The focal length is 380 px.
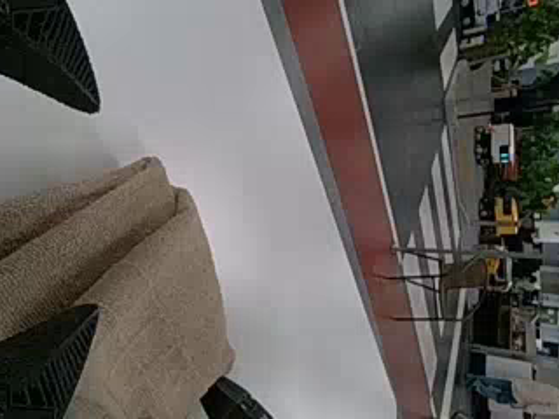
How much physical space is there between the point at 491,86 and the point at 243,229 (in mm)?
8665

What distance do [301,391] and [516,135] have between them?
29.254 feet

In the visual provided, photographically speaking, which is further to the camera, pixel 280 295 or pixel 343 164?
pixel 343 164

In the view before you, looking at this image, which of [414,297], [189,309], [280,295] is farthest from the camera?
[414,297]

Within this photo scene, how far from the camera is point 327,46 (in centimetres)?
259.4

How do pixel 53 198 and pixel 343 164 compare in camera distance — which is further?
pixel 343 164

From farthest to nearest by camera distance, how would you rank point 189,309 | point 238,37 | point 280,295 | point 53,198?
1. point 280,295
2. point 238,37
3. point 189,309
4. point 53,198

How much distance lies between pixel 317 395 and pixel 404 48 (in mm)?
4221

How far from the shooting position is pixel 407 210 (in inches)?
155.97

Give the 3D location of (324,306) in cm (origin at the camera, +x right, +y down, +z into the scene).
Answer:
(6.3, 13.9, 54.9)

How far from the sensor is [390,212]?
3.50m

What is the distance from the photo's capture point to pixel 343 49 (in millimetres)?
2782

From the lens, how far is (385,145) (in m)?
3.44

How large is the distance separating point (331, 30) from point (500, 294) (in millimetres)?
6806

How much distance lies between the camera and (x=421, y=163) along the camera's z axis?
449.2 cm

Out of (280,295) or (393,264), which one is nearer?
(280,295)

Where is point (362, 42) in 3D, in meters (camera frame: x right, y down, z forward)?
(0.651, -1.323, 3.037)

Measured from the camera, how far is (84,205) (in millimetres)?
226

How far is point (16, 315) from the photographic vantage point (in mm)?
188

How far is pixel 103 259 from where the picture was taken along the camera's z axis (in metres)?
0.23

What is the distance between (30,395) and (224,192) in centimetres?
26.0

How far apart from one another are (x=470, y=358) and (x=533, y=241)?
9.068 feet

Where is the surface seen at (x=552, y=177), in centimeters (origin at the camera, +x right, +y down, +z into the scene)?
(526.6, -62.7, 767.6)
